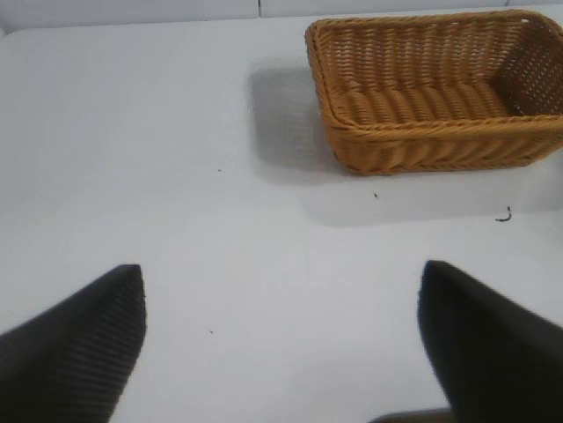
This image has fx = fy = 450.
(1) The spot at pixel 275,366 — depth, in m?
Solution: 0.330
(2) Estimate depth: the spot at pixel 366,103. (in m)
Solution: 0.491
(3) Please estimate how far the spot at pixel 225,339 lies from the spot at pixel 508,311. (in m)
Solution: 0.278
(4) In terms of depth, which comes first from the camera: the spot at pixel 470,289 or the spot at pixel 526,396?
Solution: spot at pixel 526,396
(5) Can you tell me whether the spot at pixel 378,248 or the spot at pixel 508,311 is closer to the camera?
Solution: spot at pixel 508,311
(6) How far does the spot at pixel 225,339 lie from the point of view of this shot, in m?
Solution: 0.340
